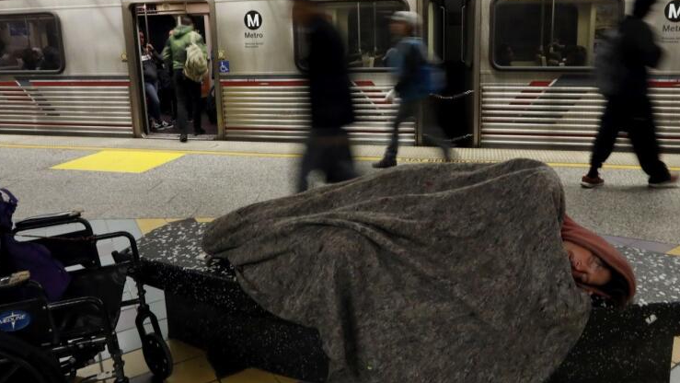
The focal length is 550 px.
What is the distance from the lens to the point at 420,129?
22.2 ft

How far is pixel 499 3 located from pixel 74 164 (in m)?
5.27

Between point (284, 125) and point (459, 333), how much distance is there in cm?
567

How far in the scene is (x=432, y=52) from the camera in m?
7.10

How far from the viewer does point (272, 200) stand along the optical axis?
2.35 m

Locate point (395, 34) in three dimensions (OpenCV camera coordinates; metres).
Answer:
(0.50, -1.41, 4.83)

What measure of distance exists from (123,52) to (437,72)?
4.84 m

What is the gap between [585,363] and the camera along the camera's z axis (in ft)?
7.03

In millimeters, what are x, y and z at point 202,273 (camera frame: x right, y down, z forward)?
(-554, 330, 2312)

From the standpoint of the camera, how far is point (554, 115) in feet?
20.3

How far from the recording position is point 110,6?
7510mm

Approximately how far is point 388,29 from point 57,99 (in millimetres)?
5073

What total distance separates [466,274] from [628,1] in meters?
5.14

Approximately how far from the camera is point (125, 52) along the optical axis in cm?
763

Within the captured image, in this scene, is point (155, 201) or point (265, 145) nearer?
point (155, 201)

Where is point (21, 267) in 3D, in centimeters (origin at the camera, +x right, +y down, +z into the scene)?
(-117, 27, 213)

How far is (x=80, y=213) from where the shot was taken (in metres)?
2.40

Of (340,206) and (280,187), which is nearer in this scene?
(340,206)

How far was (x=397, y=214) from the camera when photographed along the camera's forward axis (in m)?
2.04

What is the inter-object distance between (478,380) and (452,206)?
615 millimetres

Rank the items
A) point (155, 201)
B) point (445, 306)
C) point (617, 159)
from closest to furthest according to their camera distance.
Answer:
point (445, 306) < point (155, 201) < point (617, 159)

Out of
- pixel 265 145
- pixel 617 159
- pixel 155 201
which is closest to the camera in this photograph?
pixel 155 201

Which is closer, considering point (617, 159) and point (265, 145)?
point (617, 159)
